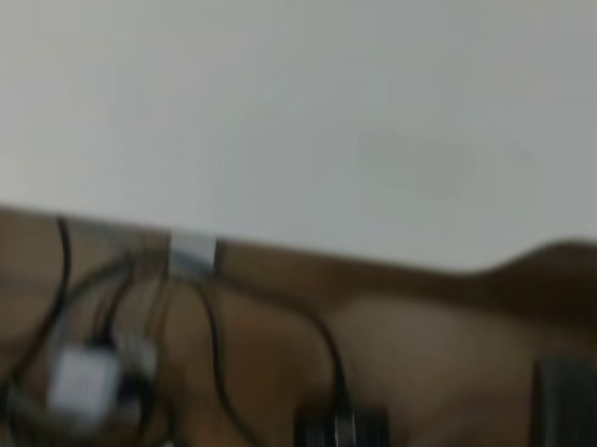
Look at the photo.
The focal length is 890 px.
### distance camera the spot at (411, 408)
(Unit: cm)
119.5 centimeters

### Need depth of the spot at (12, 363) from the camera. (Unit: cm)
128.3 centimeters

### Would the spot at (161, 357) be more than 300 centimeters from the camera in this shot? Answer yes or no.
no

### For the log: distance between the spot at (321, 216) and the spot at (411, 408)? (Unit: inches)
31.7 inches

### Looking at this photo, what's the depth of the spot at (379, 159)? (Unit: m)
0.443 meters

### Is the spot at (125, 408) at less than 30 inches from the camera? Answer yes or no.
no

